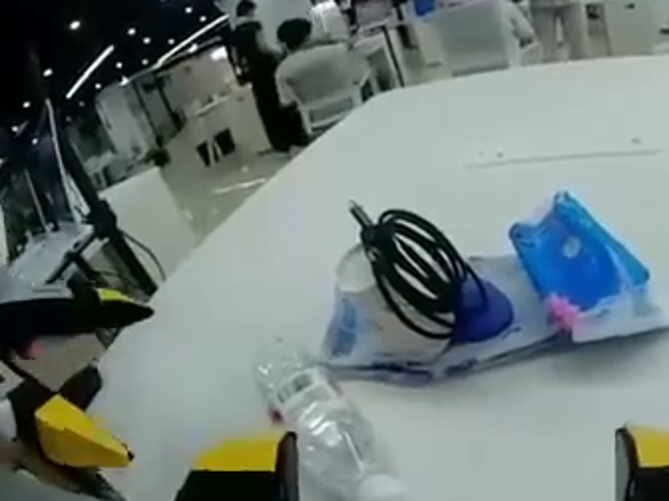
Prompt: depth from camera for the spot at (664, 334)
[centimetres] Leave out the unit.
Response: 22.5

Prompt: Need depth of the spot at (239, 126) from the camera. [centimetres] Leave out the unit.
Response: 459.1

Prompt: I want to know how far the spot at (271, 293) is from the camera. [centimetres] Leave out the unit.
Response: 50.5

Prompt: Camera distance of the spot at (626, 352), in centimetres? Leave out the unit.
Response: 23.2

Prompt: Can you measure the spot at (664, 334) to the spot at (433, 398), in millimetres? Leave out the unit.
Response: 176

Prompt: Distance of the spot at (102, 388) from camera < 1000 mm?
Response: Yes.

